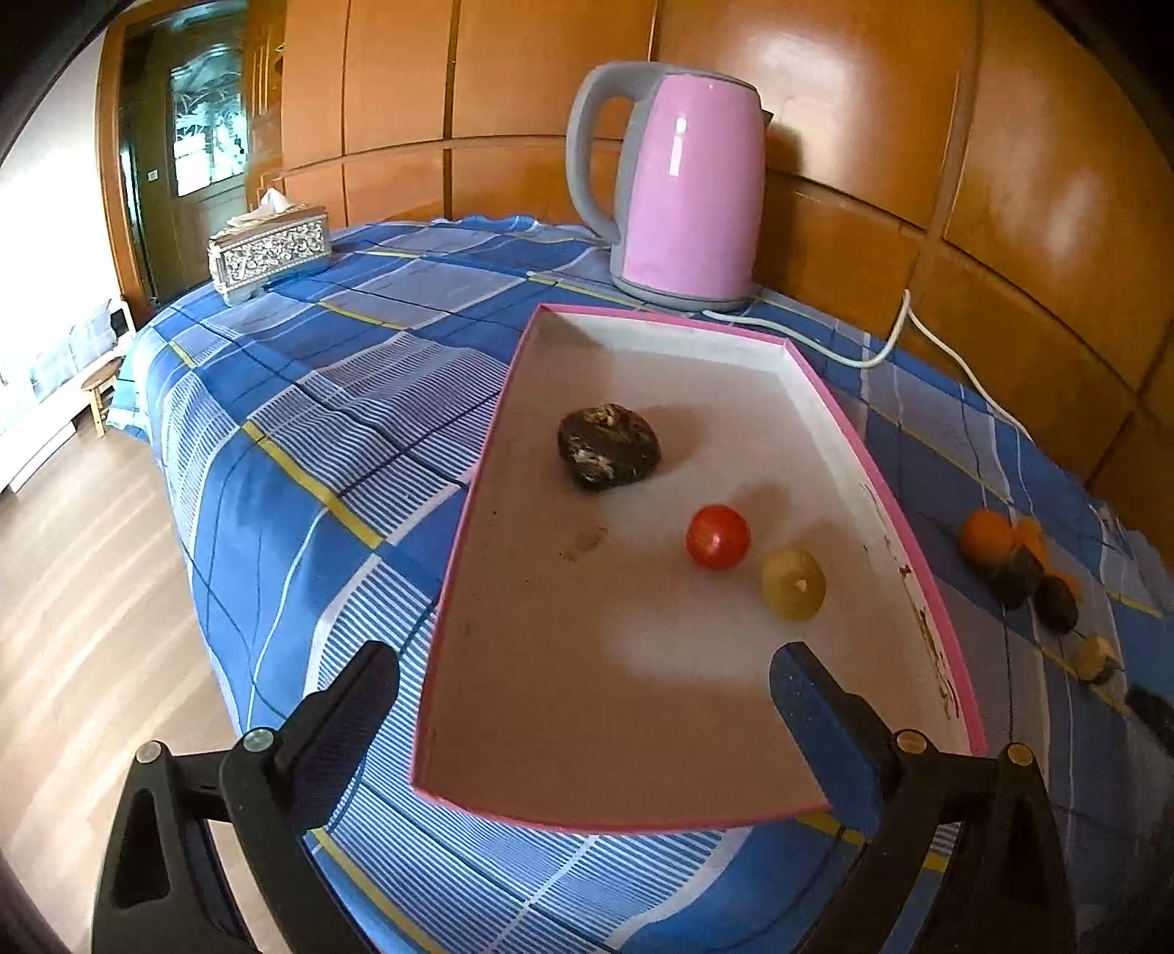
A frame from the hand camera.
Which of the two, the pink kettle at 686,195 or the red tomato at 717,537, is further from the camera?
the pink kettle

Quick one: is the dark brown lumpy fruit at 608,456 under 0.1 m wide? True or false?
true

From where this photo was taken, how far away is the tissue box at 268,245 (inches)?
~15.7 in

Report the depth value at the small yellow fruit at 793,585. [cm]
~15.3 cm

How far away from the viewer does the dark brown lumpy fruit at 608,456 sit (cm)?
~19.5 cm

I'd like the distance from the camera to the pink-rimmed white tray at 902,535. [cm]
~17.0 cm

